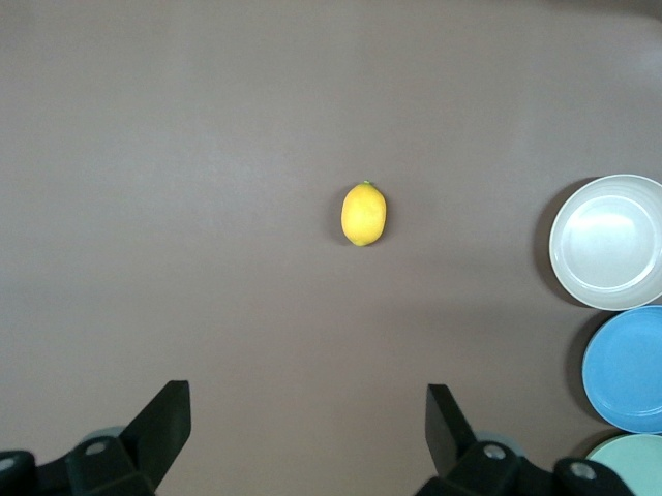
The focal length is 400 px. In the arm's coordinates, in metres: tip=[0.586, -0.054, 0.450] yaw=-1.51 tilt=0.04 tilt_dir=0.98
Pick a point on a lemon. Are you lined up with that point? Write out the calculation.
Lemon: at (364, 206)
Spot straight below the gripper: (338, 274)
Offset right in the image ≈ 0.039 m
Offset up in the image ≈ 0.101 m
Image right, in the arm's axes = (cos(yaw), sin(yaw)) = (cos(-1.51), sin(-1.51)) = (0.061, -0.998)
Image up, in the arm's axes = (-sin(yaw), cos(yaw)) = (0.998, 0.061)
Move = offset right * image right + offset up * image up = 0.039 * (0.061, -0.998) + 0.101 * (0.998, 0.061) = (0.103, -0.033) m
Target = tip + move = (0.586, -0.054) + (0.103, -0.033) = (0.689, -0.087) m
Distance to move = sqrt(0.103^2 + (-0.033)^2) = 0.108 m
Lined up (within 0.02 m)? 0.108 >= 0.02, so no
